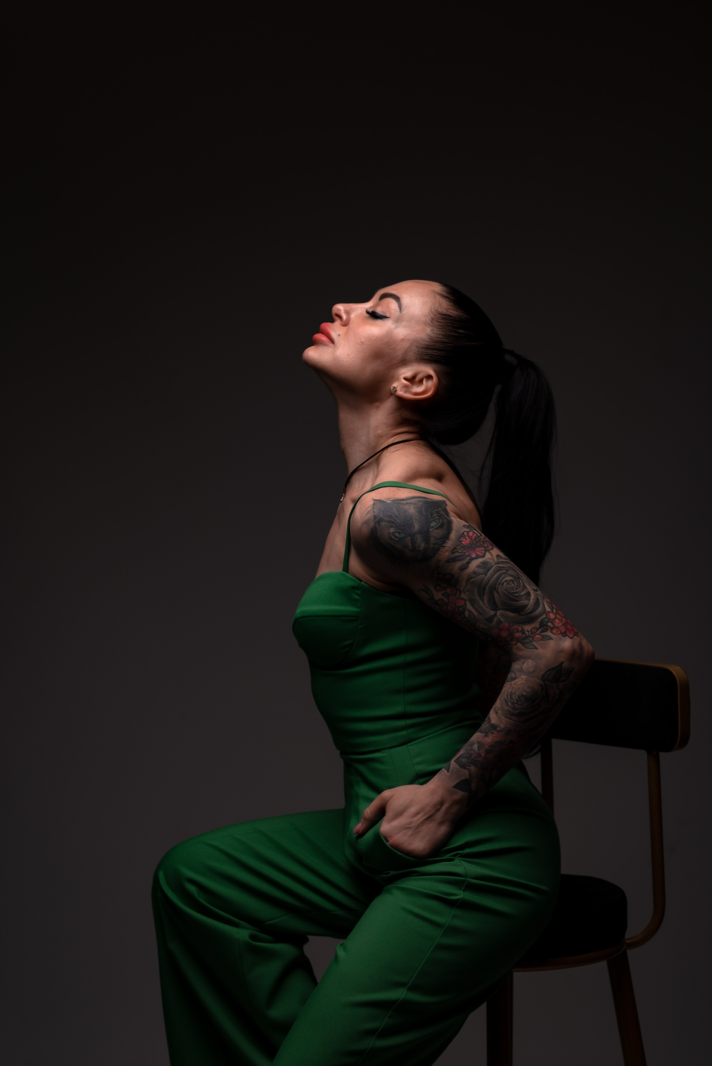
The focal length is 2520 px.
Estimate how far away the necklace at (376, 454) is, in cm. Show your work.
Edges: (340, 499), (419, 437)
True size ≈ 13.5 cm
Size in pixels = √((419 − 340)² + (499 − 437)²) = 100 px
Depth = focal length × true size / size in pixels = 2520 × 13.5 / 100 = 340.2 cm
